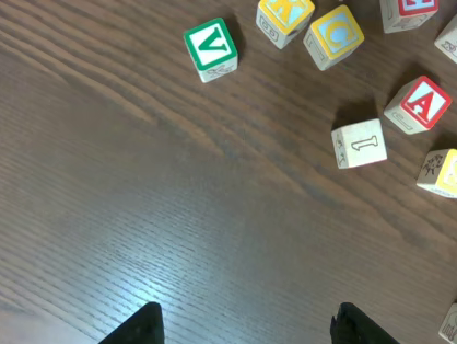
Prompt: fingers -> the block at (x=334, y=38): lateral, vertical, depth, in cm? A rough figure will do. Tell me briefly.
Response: The block at (x=334, y=38) is 6 cm to the right, 6 cm up and 20 cm forward.

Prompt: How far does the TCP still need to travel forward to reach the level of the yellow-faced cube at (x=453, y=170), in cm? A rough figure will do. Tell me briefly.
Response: 17 cm forward.

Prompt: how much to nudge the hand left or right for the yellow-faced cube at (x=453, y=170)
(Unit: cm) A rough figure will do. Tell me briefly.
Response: It's 15 cm to the right.

